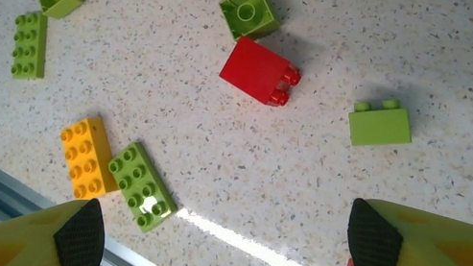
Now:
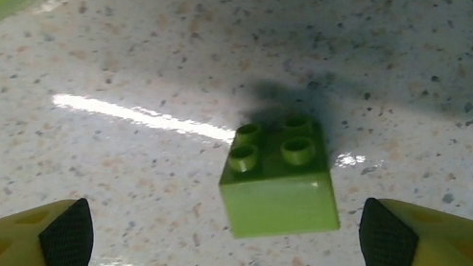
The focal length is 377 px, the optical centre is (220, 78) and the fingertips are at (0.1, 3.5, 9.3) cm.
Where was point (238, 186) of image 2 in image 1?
[359, 114]
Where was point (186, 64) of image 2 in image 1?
[331, 72]
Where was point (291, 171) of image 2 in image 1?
[387, 108]
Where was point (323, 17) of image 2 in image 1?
[408, 53]
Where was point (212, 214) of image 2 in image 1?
[331, 164]
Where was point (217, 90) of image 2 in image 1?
[346, 87]
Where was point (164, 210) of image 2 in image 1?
[301, 159]
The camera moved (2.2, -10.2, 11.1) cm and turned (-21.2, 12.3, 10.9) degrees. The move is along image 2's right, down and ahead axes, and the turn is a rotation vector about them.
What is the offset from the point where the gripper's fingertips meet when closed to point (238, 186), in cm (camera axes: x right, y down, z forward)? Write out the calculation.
In image 1: (359, 114)
Lens distortion: small
With the camera's turn undone = (359, 114) rotated by (21.2, -12.3, -10.9) degrees = (267, -46)
Parallax in y = -46 - 186 = -232 px
Pixels from centre = -46 - 78 = -124 px
Depth = (focal length · move down - pixels from centre · move ahead) / parallax = (377 · (-10.2) - (-124) · 11.1) / (-232) = (-3845.4 - (-1376.4)) / (-232) = -2469 / (-232) = 10.6 cm
Right of the camera = (x - centre x) · depth / focal length = (238 - 220) · 10.6 / 377 = 0.5 cm
Down from the camera = (y - centre y) · depth / focal length = (186 - 78) · 10.6 / 377 = 3.0 cm
From the fingertips = (right, down, depth) - fingertips = (0.5, 3.0, 10.6) - (0.1, 3.5, 9.3) = (0.4, -0.5, 1.3) cm
Between the fingers? maybe
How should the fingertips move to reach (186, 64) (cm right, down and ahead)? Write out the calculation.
In image 1: (331, 72)
Lens distortion: small
With the camera's turn undone = (331, 72) rotated by (21.2, -12.3, -10.9) degrees = (235, -86)
Parallax in y = -86 - 64 = -150 px
Pixels from centre = -86 - 78 = -164 px
Depth = (focal length · move down - pixels from centre · move ahead) / parallax = (377 · (-10.2) - (-164) · 11.1) / (-150) = (-3845.4 - (-1820.4)) / (-150) = -2025 / (-150) = 13.5 cm
Right of the camera = (x - centre x) · depth / focal length = (186 - 220) · 13.5 / 377 = -1.2 cm
Down from the camera = (y - centre y) · depth / focal length = (64 - 78) · 13.5 / 377 = -0.5 cm
From the fingertips = (right, down, depth) - fingertips = (-1.2, -0.5, 13.5) - (0.1, 3.5, 9.3) = (-1.3, -4.0, 4.2) cm
Between the fingers? no
